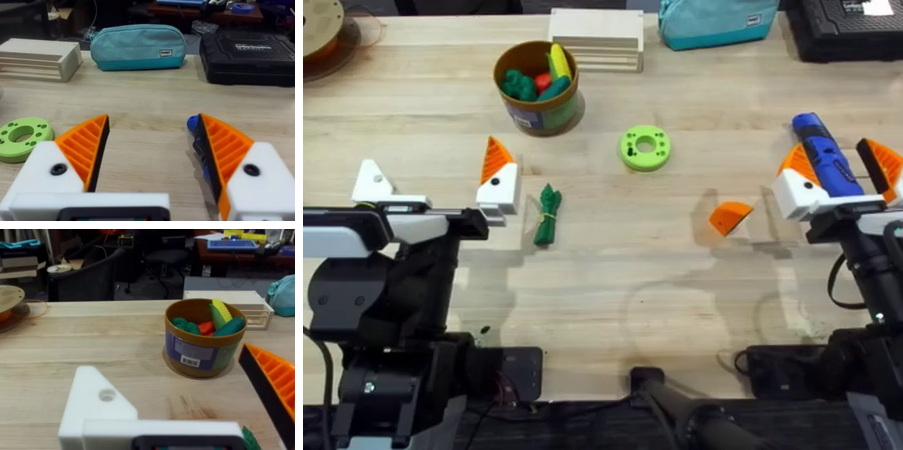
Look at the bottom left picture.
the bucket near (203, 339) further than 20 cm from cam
Yes
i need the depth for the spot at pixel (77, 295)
99.2 cm
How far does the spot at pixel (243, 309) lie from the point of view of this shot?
54.4 cm
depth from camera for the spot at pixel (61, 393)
37.1 cm
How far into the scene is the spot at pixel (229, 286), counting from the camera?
152.5 cm
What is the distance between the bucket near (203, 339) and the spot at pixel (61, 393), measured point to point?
25.0 cm
